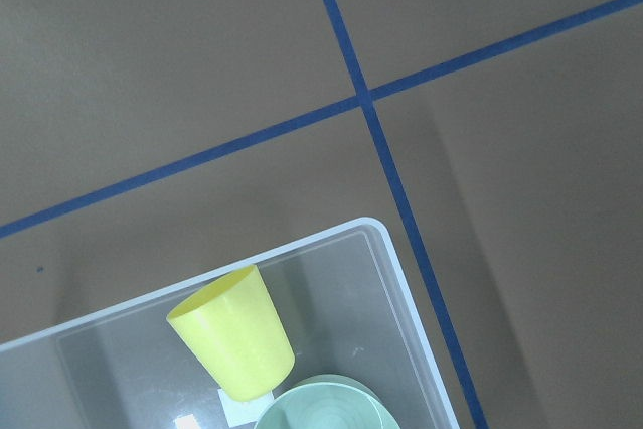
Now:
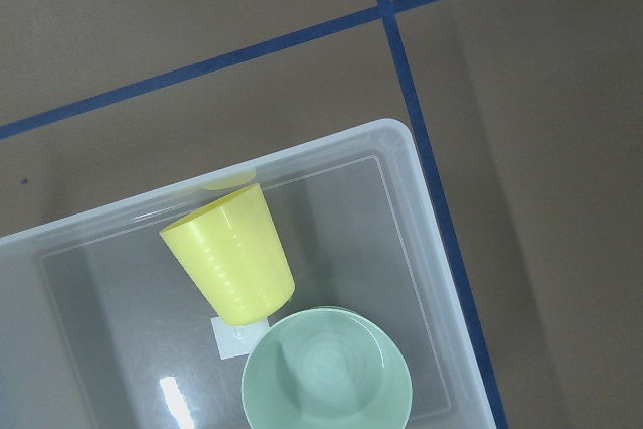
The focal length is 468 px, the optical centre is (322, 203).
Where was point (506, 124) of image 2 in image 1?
[482, 195]
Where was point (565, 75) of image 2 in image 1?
[532, 148]
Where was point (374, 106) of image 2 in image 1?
[359, 185]
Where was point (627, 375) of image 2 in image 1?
[613, 424]
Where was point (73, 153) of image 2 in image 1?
[85, 241]
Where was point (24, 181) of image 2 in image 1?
[40, 269]
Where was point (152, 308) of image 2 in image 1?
[163, 382]
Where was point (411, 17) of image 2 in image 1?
[387, 104]
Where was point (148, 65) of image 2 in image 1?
[150, 158]
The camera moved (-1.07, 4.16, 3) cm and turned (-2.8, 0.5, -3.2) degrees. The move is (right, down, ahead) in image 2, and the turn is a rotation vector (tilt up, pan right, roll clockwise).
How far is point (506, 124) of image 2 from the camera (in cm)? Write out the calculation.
Match in image 1: (482, 195)
Lens distortion: small
Corrected for the turn = (482, 195) rotated by (2.8, -0.5, 3.2) degrees = (479, 181)
Shift in y = 181 - 124 = 57 px
Pixels from centre = 181 - 203 = -22 px
Depth = (focal length · move down - pixels from centre · move ahead) / shift = (468 · 4.16 - (-22) · 3) / 57 = (1946.88 - (-66)) / 57 = 2012.88 / 57 = 35.3 cm
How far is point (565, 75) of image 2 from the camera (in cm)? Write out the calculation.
Match in image 1: (532, 148)
Lens distortion: small
Corrected for the turn = (532, 148) rotated by (2.8, -0.5, 3.2) degrees = (532, 137)
Shift in y = 137 - 75 = 62 px
Pixels from centre = 137 - 203 = -66 px
Depth = (focal length · move down - pixels from centre · move ahead) / shift = (468 · 4.16 - (-66) · 3) / 62 = (1946.88 - (-198)) / 62 = 2144.88 / 62 = 34.6 cm
